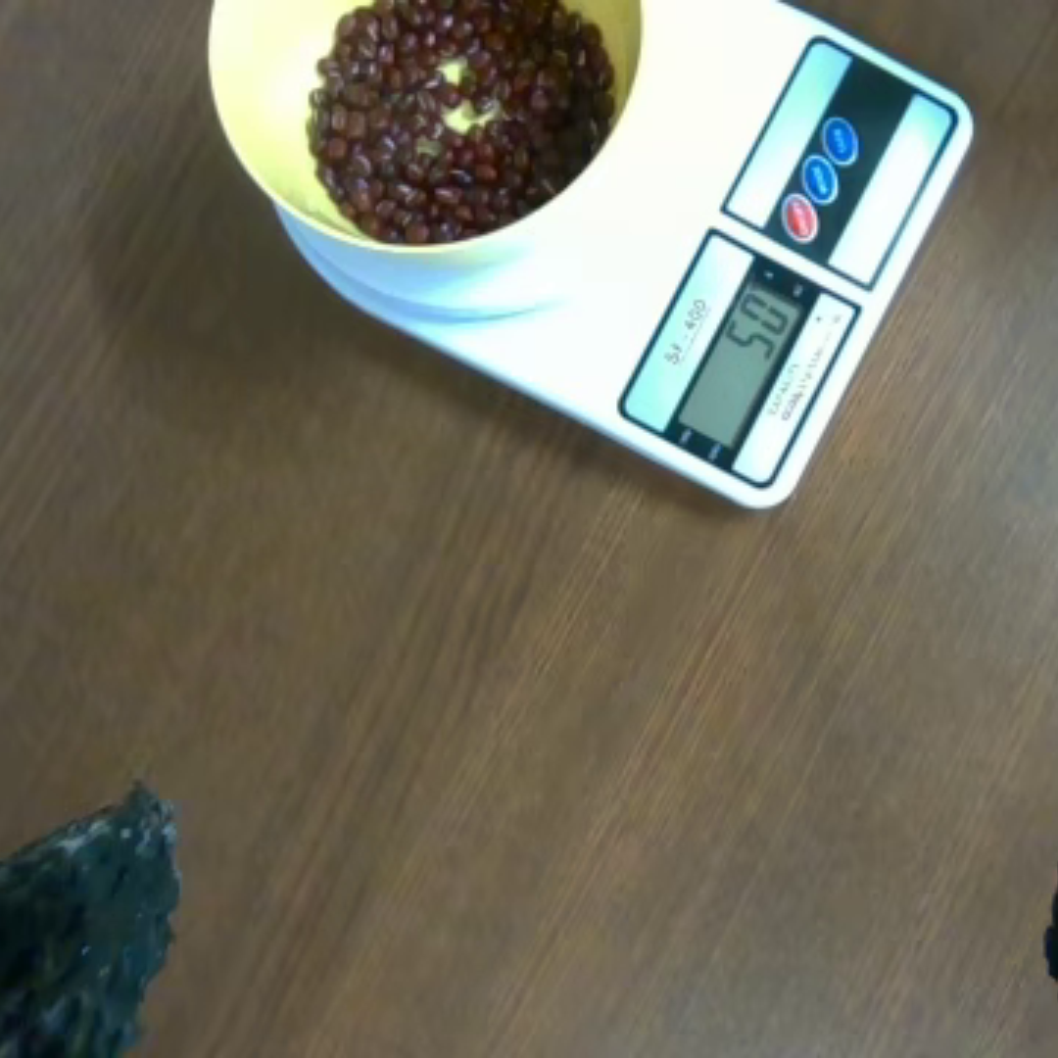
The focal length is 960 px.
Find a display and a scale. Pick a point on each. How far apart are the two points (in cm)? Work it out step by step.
Display: pixel (742, 357), depth ≈ 30.6 cm
Scale: pixel (683, 324), depth ≈ 30.5 cm
Offset across the image ≈ 2.1 cm
Depth offset = 30.6 − 30.5 = 0.1 cm
Distance = √(offset across the image² + depth offset²) = √(2.1² + 0.1²) = 2.1 cm
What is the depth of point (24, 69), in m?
0.353
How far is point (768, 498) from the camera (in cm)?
30.5
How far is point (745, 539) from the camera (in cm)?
32.0
